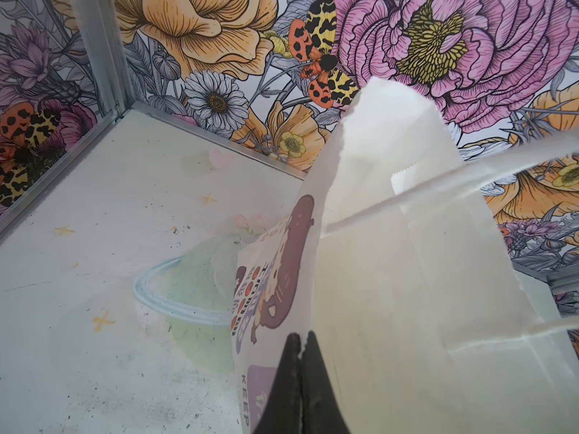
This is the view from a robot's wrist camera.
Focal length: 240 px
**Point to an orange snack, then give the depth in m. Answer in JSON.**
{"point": null, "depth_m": null}

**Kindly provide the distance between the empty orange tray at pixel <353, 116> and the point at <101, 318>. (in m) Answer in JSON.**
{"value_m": null}

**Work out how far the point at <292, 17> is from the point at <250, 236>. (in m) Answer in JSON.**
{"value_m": 0.325}

